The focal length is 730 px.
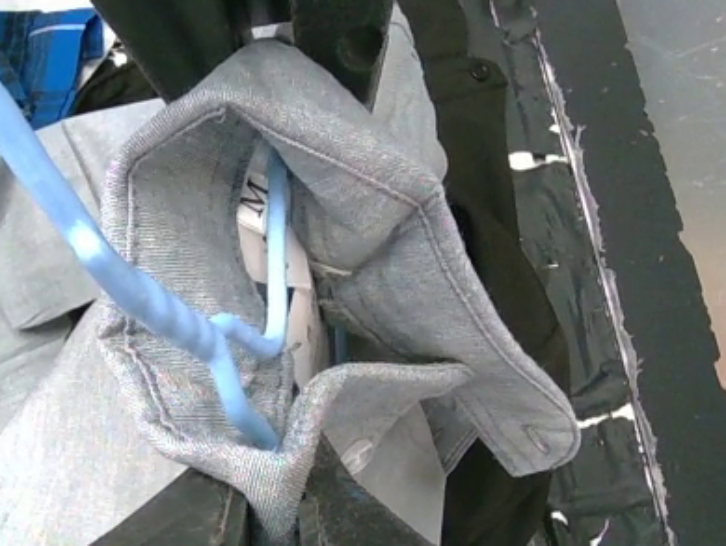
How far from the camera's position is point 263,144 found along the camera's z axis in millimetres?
129

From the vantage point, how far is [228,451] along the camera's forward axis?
0.325 feet

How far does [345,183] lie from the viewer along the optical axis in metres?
0.133

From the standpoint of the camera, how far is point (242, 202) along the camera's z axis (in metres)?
0.130

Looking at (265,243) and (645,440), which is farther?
(645,440)

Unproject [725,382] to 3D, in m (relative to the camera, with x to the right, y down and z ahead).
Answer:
(0.210, 0.065, 0.443)

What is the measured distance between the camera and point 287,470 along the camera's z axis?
98 mm

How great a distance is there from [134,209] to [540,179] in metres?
0.395

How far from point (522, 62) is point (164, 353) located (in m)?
0.442

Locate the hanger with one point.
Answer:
(56, 200)

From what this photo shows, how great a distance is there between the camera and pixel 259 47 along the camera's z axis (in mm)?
128

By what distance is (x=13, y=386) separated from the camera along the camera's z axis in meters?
0.402

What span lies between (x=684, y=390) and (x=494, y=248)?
14.4cm

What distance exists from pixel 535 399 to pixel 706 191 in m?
0.329

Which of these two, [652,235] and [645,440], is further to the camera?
[652,235]

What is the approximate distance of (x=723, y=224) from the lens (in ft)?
1.546

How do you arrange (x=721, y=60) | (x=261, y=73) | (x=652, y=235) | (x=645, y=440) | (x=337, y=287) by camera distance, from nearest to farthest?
(x=261, y=73) < (x=337, y=287) < (x=645, y=440) < (x=652, y=235) < (x=721, y=60)

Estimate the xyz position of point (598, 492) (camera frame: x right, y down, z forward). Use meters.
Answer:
(0.136, 0.127, 0.426)
